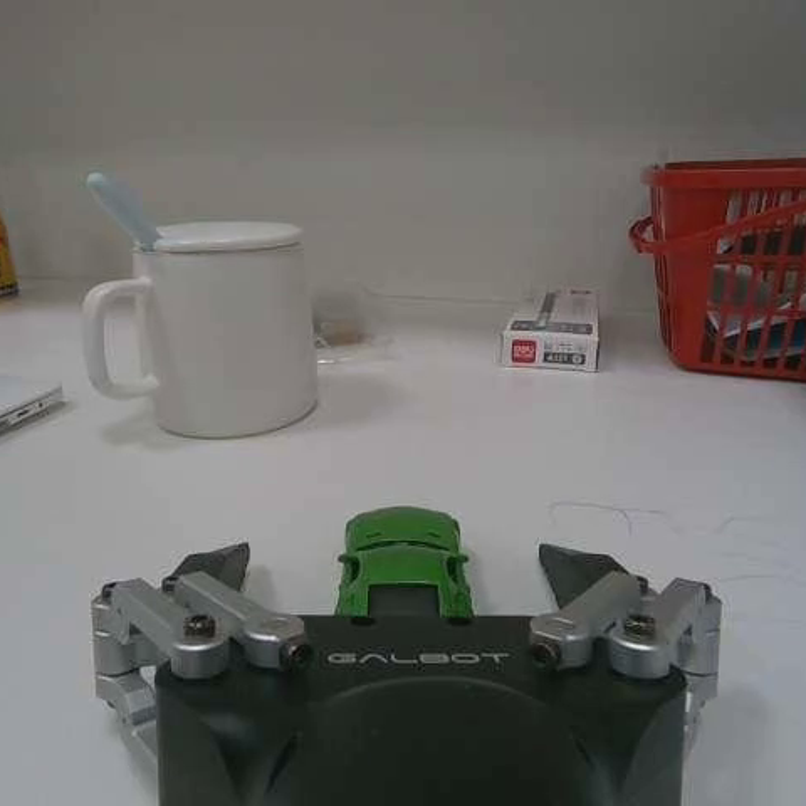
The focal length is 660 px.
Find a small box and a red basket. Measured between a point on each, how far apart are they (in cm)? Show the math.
Small box: at (551, 334), depth ≈ 40.7 cm
Red basket: at (753, 239), depth ≈ 34.7 cm
Gap across the image ≈ 10.2 cm
Depth gap = 40.7 - 34.7 = 6.0 cm
Straight-line distance = √(gap across the image² + depth gap²) = √(10.2² + 6.0²) = 11.8 cm
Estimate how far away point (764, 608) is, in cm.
19.6
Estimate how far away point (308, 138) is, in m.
0.608
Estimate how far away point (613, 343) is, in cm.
46.3
